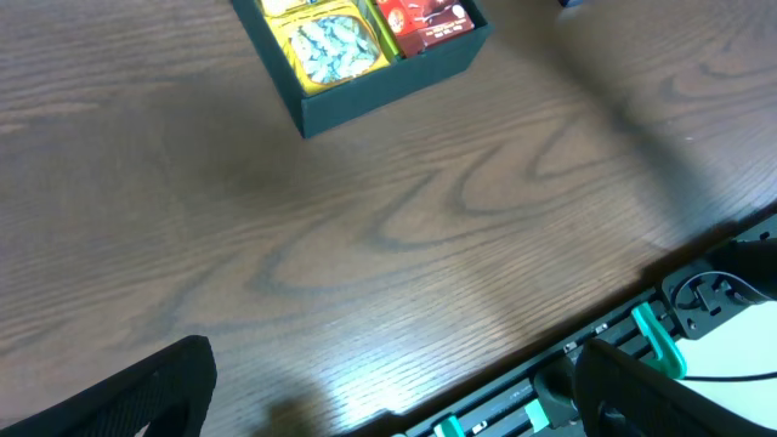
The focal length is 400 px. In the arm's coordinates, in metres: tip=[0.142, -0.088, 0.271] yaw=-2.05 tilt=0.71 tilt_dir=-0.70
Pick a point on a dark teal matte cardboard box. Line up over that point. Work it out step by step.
Dark teal matte cardboard box: at (319, 111)
Going straight down, the gripper lands at: (332, 324)
Offset right in the image ~ -0.021 m
Offset up in the image ~ 0.188 m
Image right, in the arm's axes = (cos(yaw), sin(yaw)) = (cos(-2.05), sin(-2.05)) = (-0.461, -0.887)
Image up, in the arm's axes = (-sin(yaw), cos(yaw)) = (0.887, -0.461)
Move = offset right * image right + offset up * image up = -0.021 * (-0.461, -0.887) + 0.188 * (0.887, -0.461) = (0.176, -0.068) m
Target = tip + move = (0.142, -0.088) + (0.176, -0.068) = (0.318, -0.156) m
Distance to move = sqrt(0.176**2 + (-0.068)**2) = 0.189 m
Lined up to begin with (within 0.02 m)? 0.189 >= 0.02, so no
